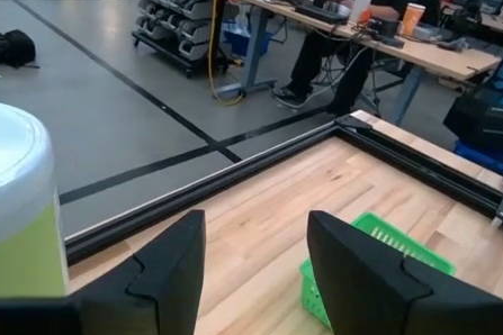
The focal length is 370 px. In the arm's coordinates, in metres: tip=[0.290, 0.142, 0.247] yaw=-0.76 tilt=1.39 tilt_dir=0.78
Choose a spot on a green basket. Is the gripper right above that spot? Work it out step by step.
Green basket: at (369, 223)
Going straight down, the gripper lands: below the image
Offset right in the image ≈ 0.207 m
Offset up in the image ≈ 0.270 m
Image right, in the arm's axes = (cos(yaw), sin(yaw)) = (cos(-0.76), sin(-0.76)) = (0.725, -0.689)
Image up, in the arm's axes = (-sin(yaw), cos(yaw)) = (0.689, 0.725)
Move = offset right * image right + offset up * image up = 0.207 * (0.725, -0.689) + 0.270 * (0.689, 0.725) = (0.336, 0.053) m
Target = tip + move = (0.290, 0.142) + (0.336, 0.053) = (0.626, 0.195) m
Length of the move = sqrt(0.336^2 + 0.053^2) = 0.340 m
Lined up (within 0.02 m)? 0.340 >= 0.02, so no
